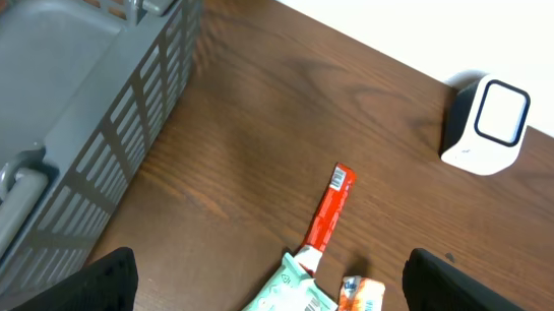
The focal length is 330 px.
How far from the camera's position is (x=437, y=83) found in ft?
1.836

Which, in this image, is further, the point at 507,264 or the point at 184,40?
the point at 507,264

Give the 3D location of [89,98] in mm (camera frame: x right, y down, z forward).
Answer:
(-83, -25, 142)

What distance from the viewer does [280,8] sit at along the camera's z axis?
0.536 m

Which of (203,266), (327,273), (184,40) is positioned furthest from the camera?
(327,273)

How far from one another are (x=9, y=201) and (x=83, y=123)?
4.0 cm

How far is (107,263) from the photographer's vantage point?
0.275 ft

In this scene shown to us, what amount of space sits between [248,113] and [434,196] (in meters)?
0.297

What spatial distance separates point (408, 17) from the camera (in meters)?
0.482

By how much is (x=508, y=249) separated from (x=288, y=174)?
34.4 cm

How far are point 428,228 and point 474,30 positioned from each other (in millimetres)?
283

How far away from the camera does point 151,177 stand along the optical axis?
0.406m

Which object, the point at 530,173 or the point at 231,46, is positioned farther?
the point at 530,173

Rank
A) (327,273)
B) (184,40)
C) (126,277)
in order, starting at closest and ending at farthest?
(126,277) < (184,40) < (327,273)

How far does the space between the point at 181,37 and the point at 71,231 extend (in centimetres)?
17.3

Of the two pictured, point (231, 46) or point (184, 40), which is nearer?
point (184, 40)

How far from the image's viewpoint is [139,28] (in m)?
0.161

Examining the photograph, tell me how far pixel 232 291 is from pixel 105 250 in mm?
153

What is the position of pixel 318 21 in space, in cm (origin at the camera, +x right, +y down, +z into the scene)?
(6.9, -22.2, 54.4)

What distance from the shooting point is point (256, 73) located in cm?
48.6

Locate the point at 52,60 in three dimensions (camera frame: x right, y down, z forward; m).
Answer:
(-0.282, -0.119, 0.400)

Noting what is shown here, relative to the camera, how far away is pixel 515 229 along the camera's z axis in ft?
1.649

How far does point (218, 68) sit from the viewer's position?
1.555 ft
